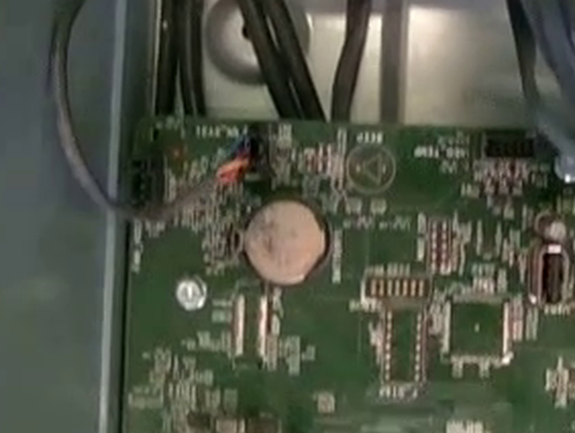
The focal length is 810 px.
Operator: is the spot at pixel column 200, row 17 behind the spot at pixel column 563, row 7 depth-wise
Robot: Yes.
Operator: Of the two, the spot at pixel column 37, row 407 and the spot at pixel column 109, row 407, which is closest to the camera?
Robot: The spot at pixel column 37, row 407.
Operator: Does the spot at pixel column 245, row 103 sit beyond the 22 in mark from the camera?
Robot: No.
